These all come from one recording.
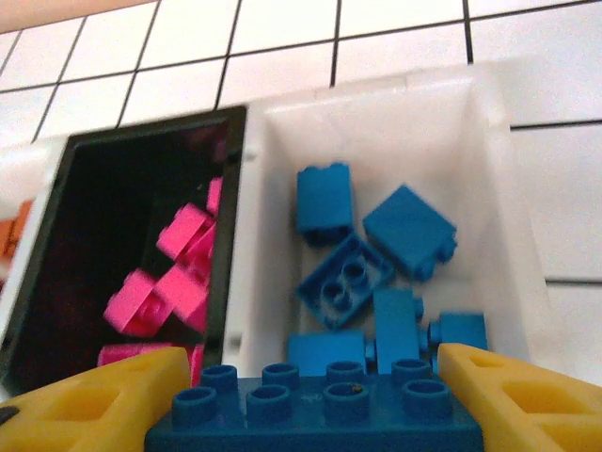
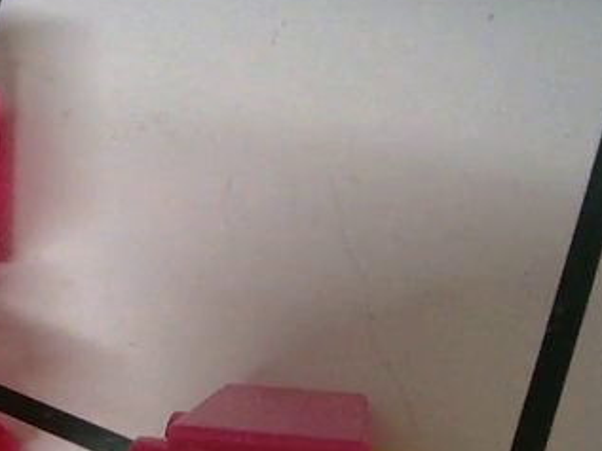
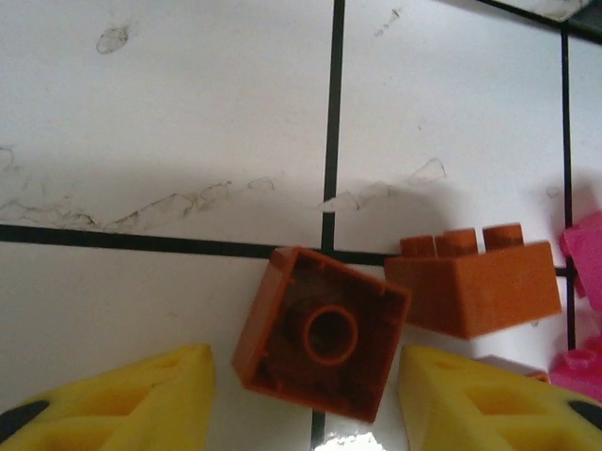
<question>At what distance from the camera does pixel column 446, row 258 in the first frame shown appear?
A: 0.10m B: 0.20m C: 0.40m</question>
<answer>B</answer>
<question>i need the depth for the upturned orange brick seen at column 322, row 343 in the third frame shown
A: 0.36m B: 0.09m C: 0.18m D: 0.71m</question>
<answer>B</answer>
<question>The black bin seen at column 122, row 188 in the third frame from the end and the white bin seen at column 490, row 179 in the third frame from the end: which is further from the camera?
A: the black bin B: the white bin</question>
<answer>A</answer>
